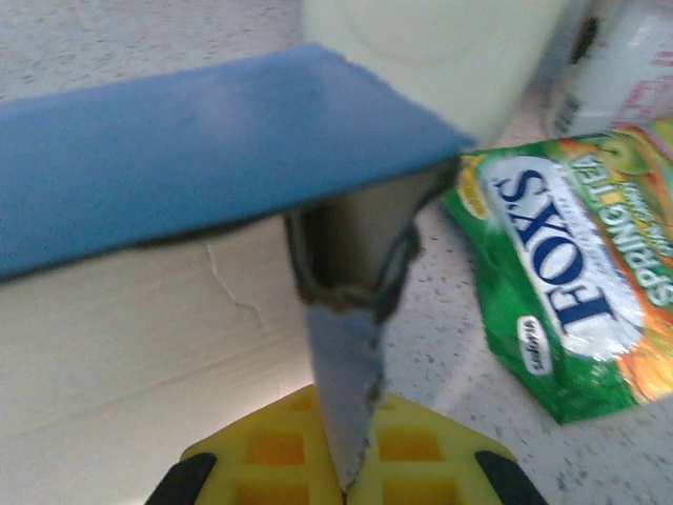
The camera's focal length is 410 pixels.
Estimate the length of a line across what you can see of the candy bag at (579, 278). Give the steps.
True size ≈ 12.5 cm
Endpoints: (554, 139), (604, 416)
Size in the image = √((604 − 554)² + (416 − 139)²) = 281 px
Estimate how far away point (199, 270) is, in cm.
18.5
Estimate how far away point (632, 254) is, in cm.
16.2
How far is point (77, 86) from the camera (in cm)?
25.3
